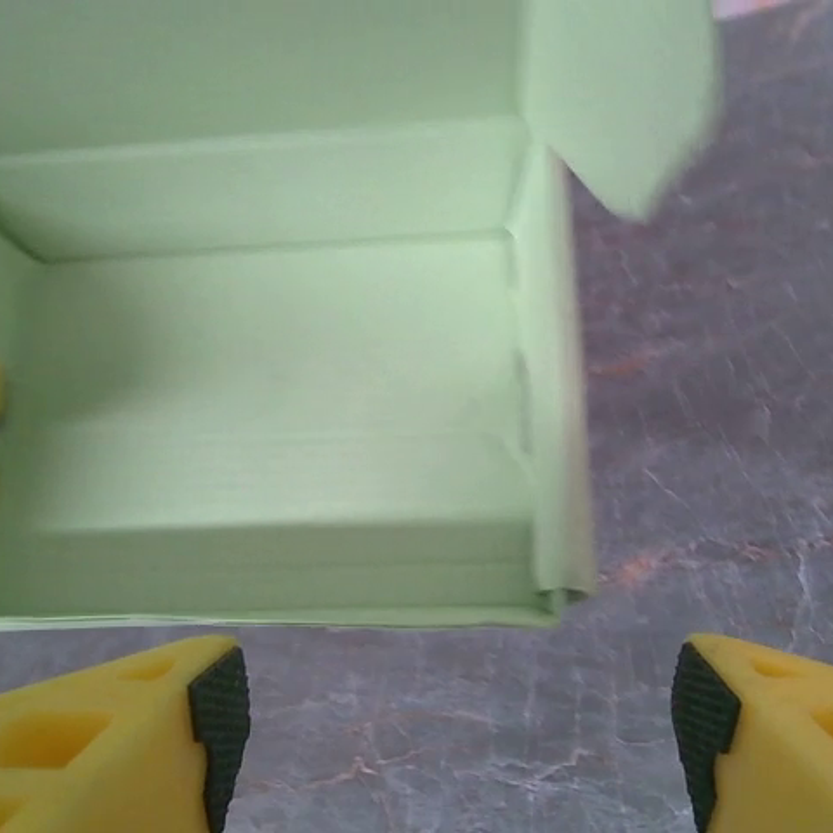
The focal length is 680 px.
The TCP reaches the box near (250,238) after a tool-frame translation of 57 millimeters left, 34 millimeters up and 119 millimeters forward.
